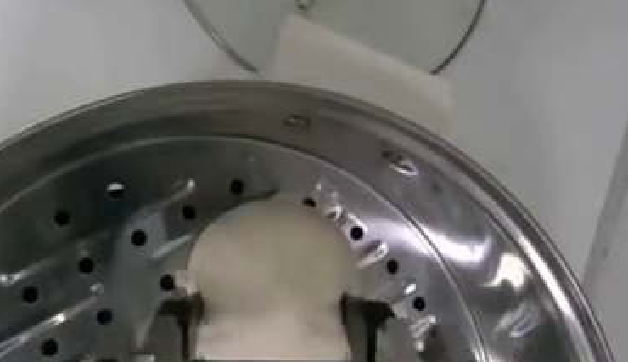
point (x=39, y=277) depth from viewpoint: 8.5in
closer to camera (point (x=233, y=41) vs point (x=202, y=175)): Point (x=202, y=175)
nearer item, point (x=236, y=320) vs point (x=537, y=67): Point (x=236, y=320)
